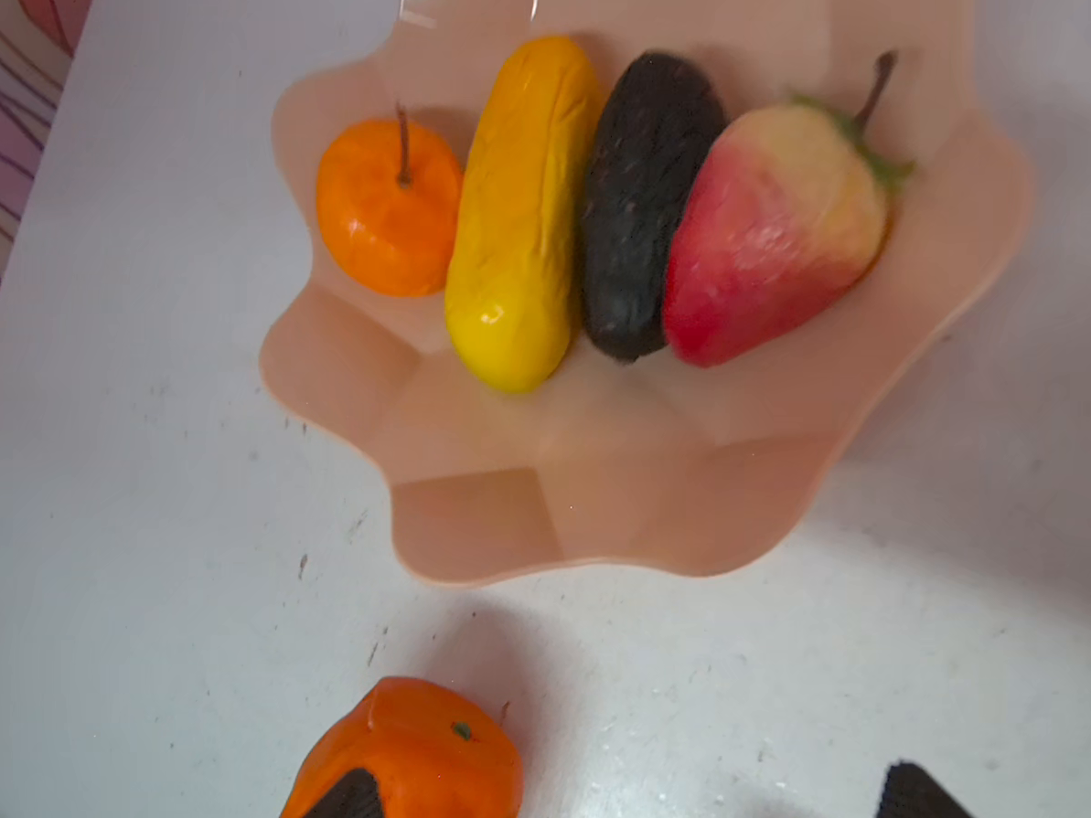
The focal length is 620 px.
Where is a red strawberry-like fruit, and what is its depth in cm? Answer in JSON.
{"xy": [781, 233], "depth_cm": 17.0}
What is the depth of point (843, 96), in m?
0.205
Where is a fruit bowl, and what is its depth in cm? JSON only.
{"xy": [659, 465], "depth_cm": 20.2}
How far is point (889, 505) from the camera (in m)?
0.206
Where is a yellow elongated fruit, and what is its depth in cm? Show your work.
Pixel: (513, 267)
Endpoints: (501, 390), (543, 37)
Span in pixels = sqrt((543 - 501)^2 + (390 - 37)^2) = 355 px
Physical span ≈ 12.2 cm
Depth = focal length * physical span / span in pixels = 620 * 12.2 / 355 = 21.3 cm
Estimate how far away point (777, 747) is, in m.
0.206
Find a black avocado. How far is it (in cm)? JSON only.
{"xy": [666, 119], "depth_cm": 20.1}
